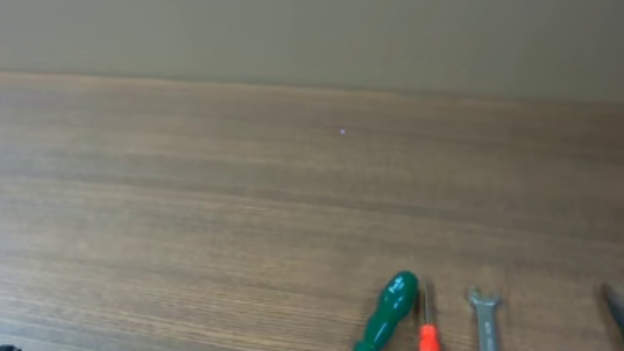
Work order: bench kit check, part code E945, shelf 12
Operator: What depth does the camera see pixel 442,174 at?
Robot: 468 mm
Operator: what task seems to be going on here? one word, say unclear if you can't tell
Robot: Unclear
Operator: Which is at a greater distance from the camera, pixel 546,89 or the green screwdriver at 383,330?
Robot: Pixel 546,89
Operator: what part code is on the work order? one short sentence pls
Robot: The part code is E945.
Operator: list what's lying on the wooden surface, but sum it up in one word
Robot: Tools
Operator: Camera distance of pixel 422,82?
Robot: 610 mm
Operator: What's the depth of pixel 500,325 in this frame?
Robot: 327 mm
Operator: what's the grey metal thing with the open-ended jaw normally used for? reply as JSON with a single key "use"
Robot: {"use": "turning nuts and bolts"}
